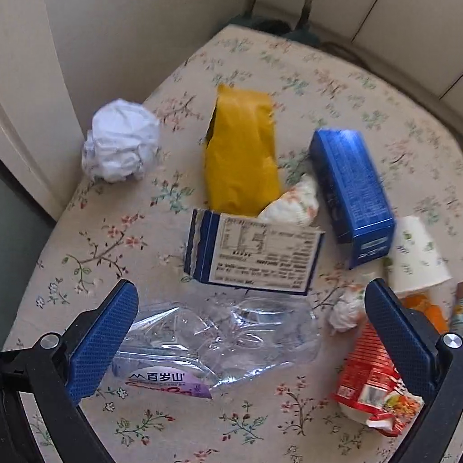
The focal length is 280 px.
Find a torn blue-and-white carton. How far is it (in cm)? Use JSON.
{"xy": [253, 254], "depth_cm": 21.1}
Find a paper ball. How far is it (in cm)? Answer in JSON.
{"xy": [119, 145], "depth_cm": 19.2}
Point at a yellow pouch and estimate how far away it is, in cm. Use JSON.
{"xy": [242, 154], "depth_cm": 24.3}
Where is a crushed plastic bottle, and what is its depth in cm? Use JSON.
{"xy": [217, 336], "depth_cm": 18.6}
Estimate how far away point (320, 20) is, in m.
0.78
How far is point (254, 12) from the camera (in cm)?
82.6
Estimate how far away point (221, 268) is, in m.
0.21
